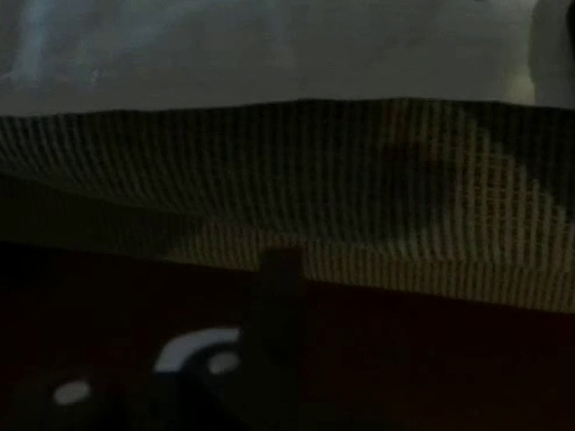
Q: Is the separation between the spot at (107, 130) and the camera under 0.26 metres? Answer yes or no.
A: No.
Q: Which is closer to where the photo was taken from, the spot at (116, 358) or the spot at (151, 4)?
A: The spot at (151, 4) is closer to the camera.
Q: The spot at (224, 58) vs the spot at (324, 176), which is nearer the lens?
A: Pretty sure it's the spot at (224, 58).
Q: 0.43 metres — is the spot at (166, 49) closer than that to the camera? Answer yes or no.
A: Yes.
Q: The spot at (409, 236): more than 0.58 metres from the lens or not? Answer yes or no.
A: No.
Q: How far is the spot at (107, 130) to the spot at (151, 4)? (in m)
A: Looks like 0.137 metres.
